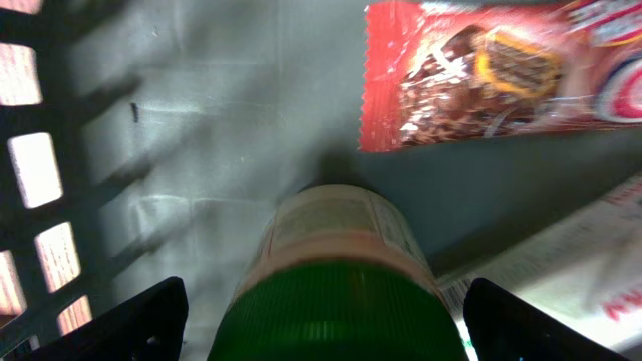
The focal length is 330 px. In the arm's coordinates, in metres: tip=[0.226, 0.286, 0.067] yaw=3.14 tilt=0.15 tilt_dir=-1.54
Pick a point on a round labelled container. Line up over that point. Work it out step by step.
Round labelled container: at (337, 297)
Going straight down, the gripper lands at: (322, 223)
Offset right in the image ≈ 0.004 m
Offset up in the image ≈ 0.017 m (measured in the arm's xy plane; from this camera angle, the point appears below the landing spot)
Image right, in the arm's axes = (cos(yaw), sin(yaw)) = (cos(3.14), sin(3.14)) = (-1.000, 0.002)
Image up, in the arm's axes = (-sin(yaw), cos(yaw)) = (-0.002, -1.000)
Move = offset right * image right + offset up * image up = 0.004 * (-1.000, 0.002) + 0.017 * (-0.002, -1.000) = (-0.004, -0.017) m
Goal = tip + move = (0.226, 0.286) + (-0.004, -0.017) = (0.222, 0.269) m
Length of the move = sqrt((-0.004)^2 + (-0.017)^2) = 0.017 m
Already lined up (within 0.02 m)? 0.017 < 0.02, so yes
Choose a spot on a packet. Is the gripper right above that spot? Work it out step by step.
Packet: at (485, 71)
Going straight down, the gripper lands at: (322, 223)
Offset right in the image ≈ 0.054 m
Offset up in the image ≈ 0.063 m
Image right, in the arm's axes = (cos(yaw), sin(yaw)) = (cos(3.14), sin(3.14)) = (-1.000, 0.002)
Image up, in the arm's axes = (-sin(yaw), cos(yaw)) = (-0.002, -1.000)
Move = offset right * image right + offset up * image up = 0.054 * (-1.000, 0.002) + 0.063 * (-0.002, -1.000) = (-0.054, -0.063) m
Goal = tip + move = (0.226, 0.286) + (-0.054, -0.063) = (0.172, 0.223) m
Length of the move = sqrt((-0.054)^2 + (-0.063)^2) = 0.083 m
Lined up (within 0.02 m)? 0.083 >= 0.02, so no
